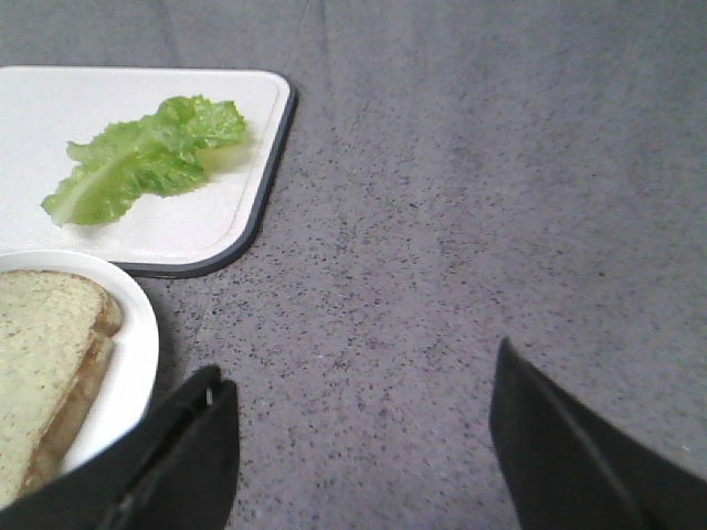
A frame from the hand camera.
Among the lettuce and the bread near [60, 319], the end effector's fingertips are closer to the bread.
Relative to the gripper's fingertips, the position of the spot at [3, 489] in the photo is lower.
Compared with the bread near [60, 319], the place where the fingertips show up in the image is lower.
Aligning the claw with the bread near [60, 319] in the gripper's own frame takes 15.2 cm to the left and 6.0 cm down.
